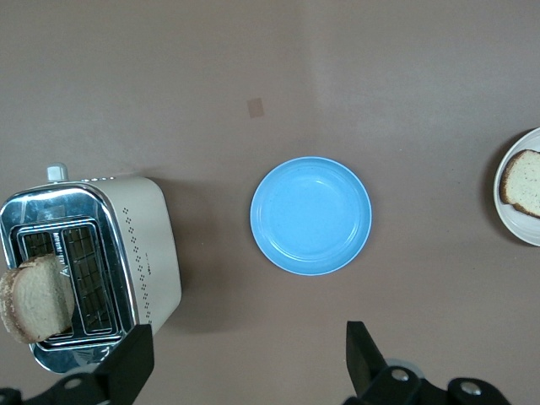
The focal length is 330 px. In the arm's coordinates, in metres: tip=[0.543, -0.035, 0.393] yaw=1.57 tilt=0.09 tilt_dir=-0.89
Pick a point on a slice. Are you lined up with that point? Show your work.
Slice: pixel (36, 293)
Spot straight below the gripper: (284, 208)
Gap right in the picture: about -0.292 m
Gap up in the picture: about -0.070 m
Picture right, in the arm's axes = (cos(yaw), sin(yaw)) = (cos(1.57), sin(1.57)) = (0.001, 1.000)
Picture up, in the arm's axes = (-sin(yaw), cos(yaw)) = (-1.000, 0.001)
Move = gap right * picture right + gap up * picture up = -0.292 * (0.001, 1.000) + (-0.070) * (-1.000, 0.001) = (0.070, -0.292) m
Target = tip + move = (0.543, -0.035) + (0.070, -0.292) = (0.613, -0.327) m
Distance to move = sqrt(0.070^2 + (-0.292)^2) = 0.300 m
Lined up (within 0.02 m)? 0.300 >= 0.02, so no
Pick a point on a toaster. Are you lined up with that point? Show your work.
Toaster: pixel (105, 225)
Spot straight below the gripper: (284, 208)
Gap right in the picture: about -0.210 m
Gap up in the picture: about 0.008 m, after correcting for the viewing angle (in raw pixels, the point is below the landing spot)
Picture right, in the arm's axes = (cos(yaw), sin(yaw)) = (cos(1.57), sin(1.57)) = (0.001, 1.000)
Picture up, in the arm's axes = (-sin(yaw), cos(yaw)) = (-1.000, 0.001)
Move = gap right * picture right + gap up * picture up = -0.210 * (0.001, 1.000) + 0.008 * (-1.000, 0.001) = (-0.008, -0.210) m
Target = tip + move = (0.543, -0.035) + (-0.008, -0.210) = (0.535, -0.245) m
Distance to move = sqrt((-0.008)^2 + (-0.210)^2) = 0.210 m
Lined up (within 0.02 m)? 0.210 >= 0.02, so no
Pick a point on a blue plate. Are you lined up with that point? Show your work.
Blue plate: pixel (310, 204)
Spot straight below the gripper: (284, 208)
Gap right in the picture: about 0.044 m
Gap up in the picture: about 0.006 m
Picture right, in the arm's axes = (cos(yaw), sin(yaw)) = (cos(1.57), sin(1.57)) = (0.001, 1.000)
Picture up, in the arm's axes = (-sin(yaw), cos(yaw)) = (-1.000, 0.001)
Move = gap right * picture right + gap up * picture up = 0.044 * (0.001, 1.000) + 0.006 * (-1.000, 0.001) = (-0.006, 0.044) m
Target = tip + move = (0.543, -0.035) + (-0.006, 0.044) = (0.537, 0.009) m
Distance to move = sqrt((-0.006)^2 + 0.044^2) = 0.044 m
Lined up (within 0.02 m)? 0.044 >= 0.02, so no
